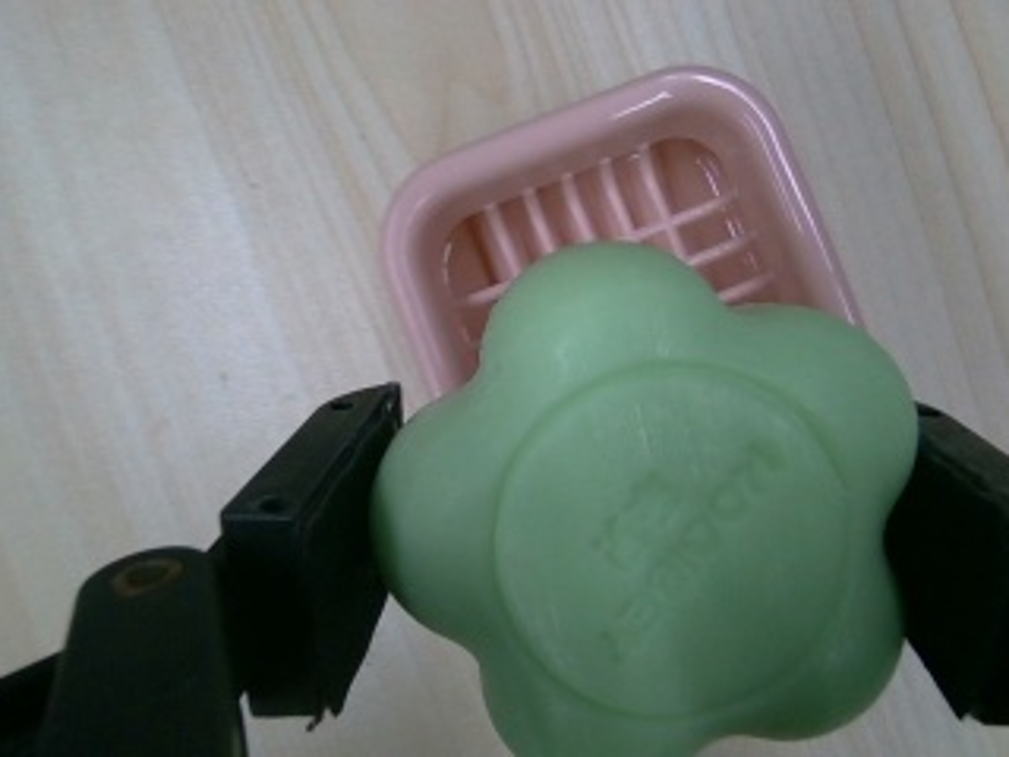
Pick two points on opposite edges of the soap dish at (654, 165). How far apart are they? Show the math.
Physical span ≈ 8.3 cm
Opposite edges: (385, 259), (805, 188)
Span in the image = sqrt((805 - 385)^2 + (259 - 188)^2) = 426 px
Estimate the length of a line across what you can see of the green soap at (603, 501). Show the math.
Physical span ≈ 5.6 cm
Opposite edges: (378, 485), (884, 523)
Span in the image = sqrt((884 - 378)^2 + (523 - 485)^2) = 507 px
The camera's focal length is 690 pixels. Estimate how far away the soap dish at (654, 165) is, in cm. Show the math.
Distance = focal length * physical span / span in the image = 690 * 8.3 / 426 = 13.4 cm
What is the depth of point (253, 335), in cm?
16.5
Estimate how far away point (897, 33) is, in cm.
16.7
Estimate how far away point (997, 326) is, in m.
0.170
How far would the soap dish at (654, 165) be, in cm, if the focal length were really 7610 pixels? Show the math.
Distance = focal length * physical span / span in the image = 7610 * 8.3 / 426 = 148.3 cm
